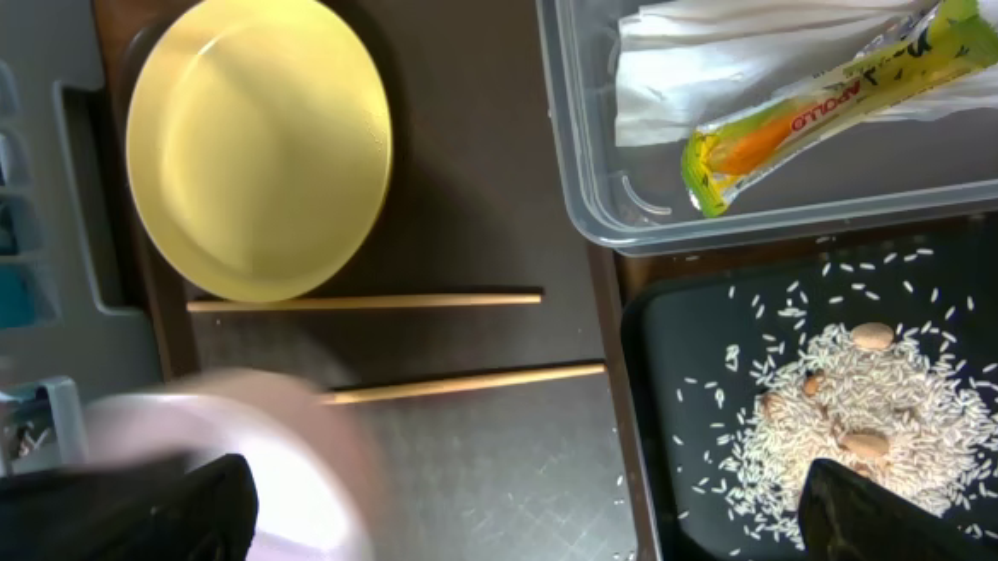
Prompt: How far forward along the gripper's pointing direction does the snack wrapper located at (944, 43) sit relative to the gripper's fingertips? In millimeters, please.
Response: Approx. 181 millimeters

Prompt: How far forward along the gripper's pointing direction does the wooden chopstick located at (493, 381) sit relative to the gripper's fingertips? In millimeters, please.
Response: Approx. 201 millimeters

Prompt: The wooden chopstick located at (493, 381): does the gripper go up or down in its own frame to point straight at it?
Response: Down

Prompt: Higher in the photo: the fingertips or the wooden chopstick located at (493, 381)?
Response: The wooden chopstick located at (493, 381)

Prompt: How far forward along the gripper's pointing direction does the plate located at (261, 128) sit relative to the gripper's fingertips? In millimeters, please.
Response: Approx. 283 millimeters

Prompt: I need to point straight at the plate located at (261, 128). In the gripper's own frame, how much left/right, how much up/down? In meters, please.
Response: 0.163 meters left, 0.029 meters up

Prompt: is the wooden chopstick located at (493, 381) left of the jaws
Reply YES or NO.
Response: YES

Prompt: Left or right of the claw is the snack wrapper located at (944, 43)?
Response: Right

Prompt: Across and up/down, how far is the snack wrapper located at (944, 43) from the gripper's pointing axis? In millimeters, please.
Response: 174 millimeters right, 75 millimeters up

